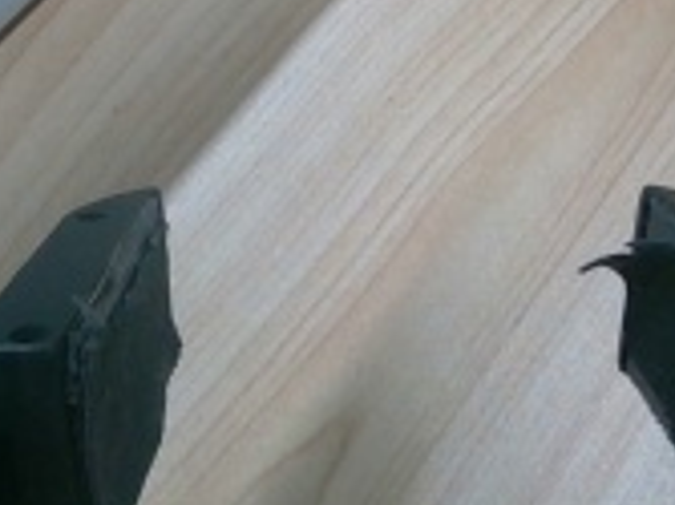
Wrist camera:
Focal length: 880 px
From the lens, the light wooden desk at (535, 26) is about 17.8 cm away.
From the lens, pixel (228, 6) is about 17.4 cm away.
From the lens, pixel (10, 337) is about 7.2 cm away.
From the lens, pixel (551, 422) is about 15.1 cm away.
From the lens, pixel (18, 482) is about 7.2 cm away.
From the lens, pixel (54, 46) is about 16.8 cm away.
